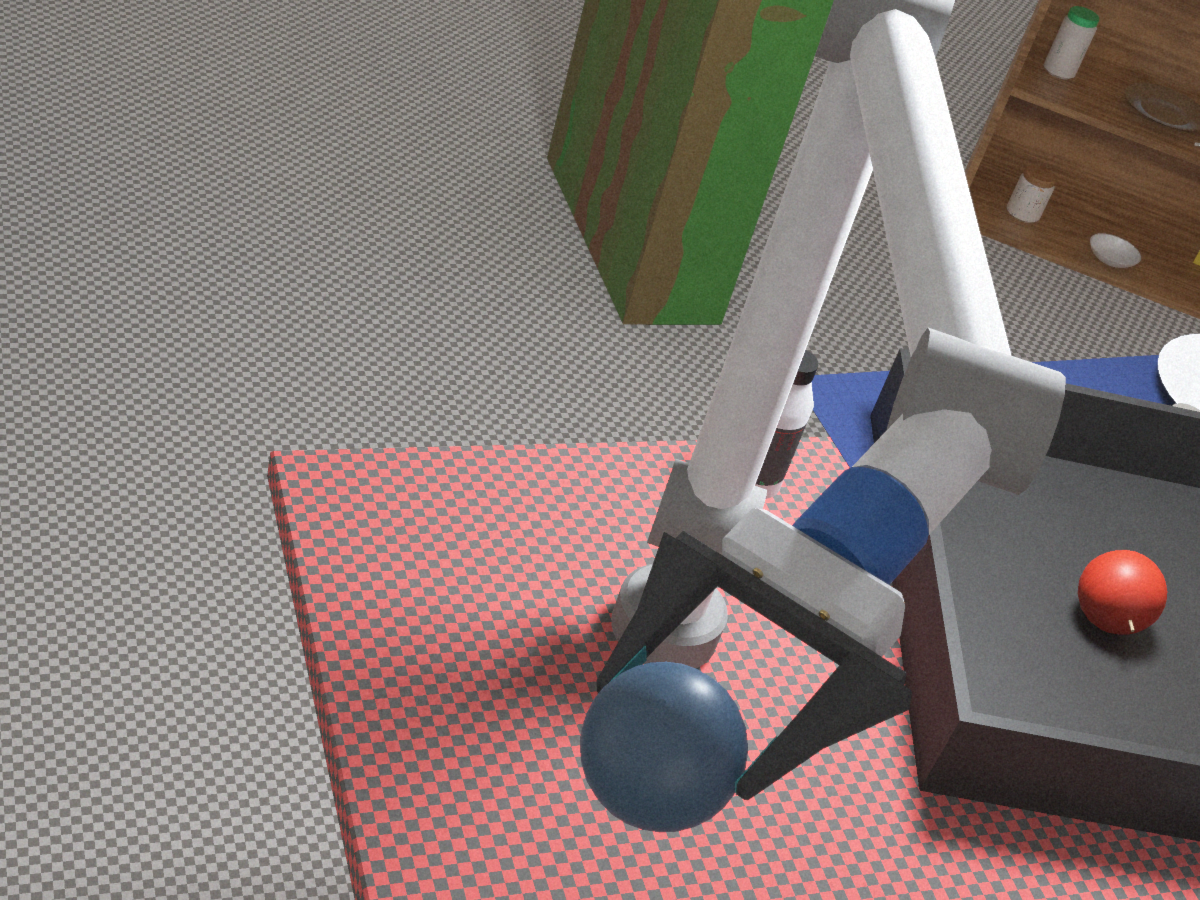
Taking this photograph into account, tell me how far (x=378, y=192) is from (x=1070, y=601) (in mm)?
1835

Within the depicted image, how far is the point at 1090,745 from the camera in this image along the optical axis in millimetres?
1088

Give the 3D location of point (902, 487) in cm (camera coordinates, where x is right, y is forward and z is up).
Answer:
(12.9, 71.0, -1.6)

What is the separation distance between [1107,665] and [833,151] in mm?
506

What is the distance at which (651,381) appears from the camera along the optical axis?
265.6 centimetres

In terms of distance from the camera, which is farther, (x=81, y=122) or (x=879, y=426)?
(x=81, y=122)

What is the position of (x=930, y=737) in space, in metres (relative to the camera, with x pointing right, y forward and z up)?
(0.223, 1.124, -0.194)

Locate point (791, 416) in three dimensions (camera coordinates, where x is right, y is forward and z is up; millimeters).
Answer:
(145, 1258, 25)

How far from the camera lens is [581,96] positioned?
290.1 centimetres

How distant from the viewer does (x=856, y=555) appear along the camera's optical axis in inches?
27.34

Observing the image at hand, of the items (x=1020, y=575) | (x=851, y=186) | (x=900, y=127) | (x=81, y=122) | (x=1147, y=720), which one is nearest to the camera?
(x=900, y=127)

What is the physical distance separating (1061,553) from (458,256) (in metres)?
1.622

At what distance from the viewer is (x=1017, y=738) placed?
3.563ft

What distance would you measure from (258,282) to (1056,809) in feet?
5.845

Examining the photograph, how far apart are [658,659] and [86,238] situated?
174.8cm

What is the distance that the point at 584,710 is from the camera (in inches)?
43.75

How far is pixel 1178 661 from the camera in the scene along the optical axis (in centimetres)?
127.8

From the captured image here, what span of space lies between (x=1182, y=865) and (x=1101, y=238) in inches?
91.83

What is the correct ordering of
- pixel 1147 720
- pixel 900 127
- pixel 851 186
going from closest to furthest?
1. pixel 900 127
2. pixel 851 186
3. pixel 1147 720

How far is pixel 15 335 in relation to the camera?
7.860 feet

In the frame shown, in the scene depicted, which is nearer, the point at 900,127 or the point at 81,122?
the point at 900,127

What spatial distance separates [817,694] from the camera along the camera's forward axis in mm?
665
